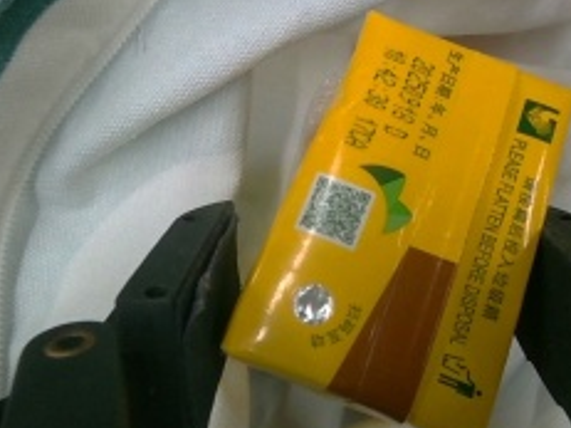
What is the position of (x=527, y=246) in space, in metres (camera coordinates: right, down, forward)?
(0.035, 0.005, 0.076)

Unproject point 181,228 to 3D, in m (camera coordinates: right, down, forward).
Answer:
(-0.017, 0.002, 0.090)

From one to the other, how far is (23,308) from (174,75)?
0.208 ft

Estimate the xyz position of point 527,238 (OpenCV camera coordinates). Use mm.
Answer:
(35, 4, 76)

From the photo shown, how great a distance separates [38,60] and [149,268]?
56 millimetres

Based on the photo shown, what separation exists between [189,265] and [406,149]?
0.040m

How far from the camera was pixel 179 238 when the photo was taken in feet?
0.282

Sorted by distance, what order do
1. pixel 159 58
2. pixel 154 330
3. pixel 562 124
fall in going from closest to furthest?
1. pixel 154 330
2. pixel 562 124
3. pixel 159 58

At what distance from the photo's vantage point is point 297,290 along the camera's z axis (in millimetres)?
81

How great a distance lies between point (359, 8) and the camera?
0.422 feet

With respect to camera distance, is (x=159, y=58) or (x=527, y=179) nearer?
(x=527, y=179)

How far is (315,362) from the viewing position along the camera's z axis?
0.262ft

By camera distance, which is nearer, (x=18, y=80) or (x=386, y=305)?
(x=386, y=305)

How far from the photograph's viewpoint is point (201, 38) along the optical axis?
123mm

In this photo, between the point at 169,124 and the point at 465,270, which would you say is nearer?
the point at 465,270

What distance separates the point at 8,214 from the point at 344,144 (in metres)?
0.080

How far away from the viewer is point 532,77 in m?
0.094

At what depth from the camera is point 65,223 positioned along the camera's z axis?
0.134 meters

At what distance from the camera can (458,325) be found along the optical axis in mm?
83

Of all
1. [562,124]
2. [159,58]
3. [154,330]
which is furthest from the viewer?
[159,58]

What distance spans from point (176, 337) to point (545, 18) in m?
0.166

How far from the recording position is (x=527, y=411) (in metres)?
0.142
